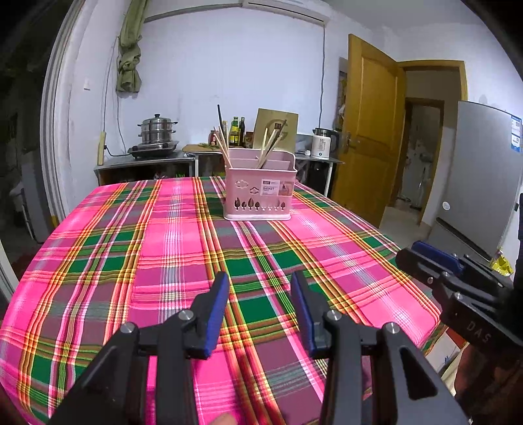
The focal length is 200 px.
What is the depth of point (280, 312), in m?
0.217
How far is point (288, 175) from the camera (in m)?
0.393
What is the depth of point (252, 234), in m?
0.368
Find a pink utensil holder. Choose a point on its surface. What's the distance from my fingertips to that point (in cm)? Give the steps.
Where the fingertips would meet: pixel (258, 277), depth ≈ 13.1 cm
Pink utensil holder: pixel (257, 194), depth ≈ 40.3 cm
Ahead = object depth - fingertip depth = 40.3 - 13.1 = 27.2 cm
Right of the fingertips ≈ -0.3 cm
Down from the fingertips ≈ -9.6 cm
Distance = sqrt(ahead^2 + right^2 + down^2) = sqrt(27.2^2 + (-0.3)^2 + (-9.6)^2) = 28.8 cm
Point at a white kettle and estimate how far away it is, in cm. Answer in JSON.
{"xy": [322, 142], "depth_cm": 134.4}
